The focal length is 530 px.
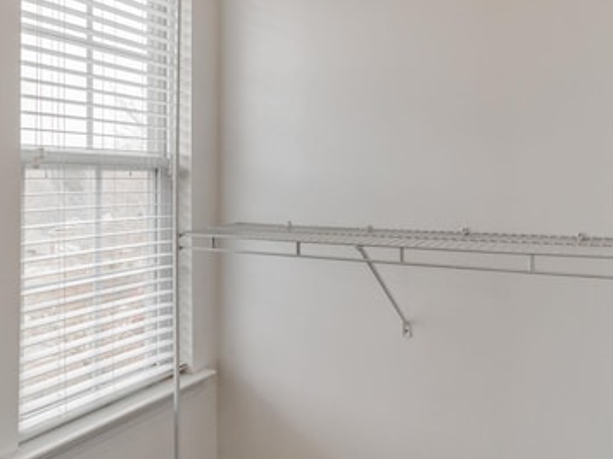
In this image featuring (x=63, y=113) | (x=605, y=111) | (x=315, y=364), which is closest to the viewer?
(x=605, y=111)

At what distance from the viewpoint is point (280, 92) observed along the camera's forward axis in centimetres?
191

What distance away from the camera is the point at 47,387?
5.32 ft

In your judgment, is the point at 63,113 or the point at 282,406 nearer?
the point at 63,113

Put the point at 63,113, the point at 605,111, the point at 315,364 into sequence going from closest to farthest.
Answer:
the point at 605,111 < the point at 63,113 < the point at 315,364

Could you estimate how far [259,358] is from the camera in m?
2.04

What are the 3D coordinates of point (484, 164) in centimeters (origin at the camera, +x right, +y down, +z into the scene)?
(53, -19, 154)

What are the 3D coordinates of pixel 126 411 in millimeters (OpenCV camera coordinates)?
(-560, 571, 1766)

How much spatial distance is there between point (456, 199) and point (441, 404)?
645 millimetres

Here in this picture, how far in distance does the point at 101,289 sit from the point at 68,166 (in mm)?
401

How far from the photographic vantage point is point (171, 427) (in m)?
1.96

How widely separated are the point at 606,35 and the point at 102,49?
4.87 feet

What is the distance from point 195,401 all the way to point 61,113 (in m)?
1.12

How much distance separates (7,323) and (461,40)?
58.7 inches

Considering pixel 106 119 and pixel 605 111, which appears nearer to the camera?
pixel 605 111

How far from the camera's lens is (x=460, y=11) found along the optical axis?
1546mm

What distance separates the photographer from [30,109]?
1.53m

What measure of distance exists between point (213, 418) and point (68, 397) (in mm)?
629

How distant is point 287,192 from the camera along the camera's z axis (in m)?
1.92

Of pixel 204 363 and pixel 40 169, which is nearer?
pixel 40 169

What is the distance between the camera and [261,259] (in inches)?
78.8

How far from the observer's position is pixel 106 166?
5.71 feet

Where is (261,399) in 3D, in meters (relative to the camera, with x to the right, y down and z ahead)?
(-0.16, 0.63, 2.05)
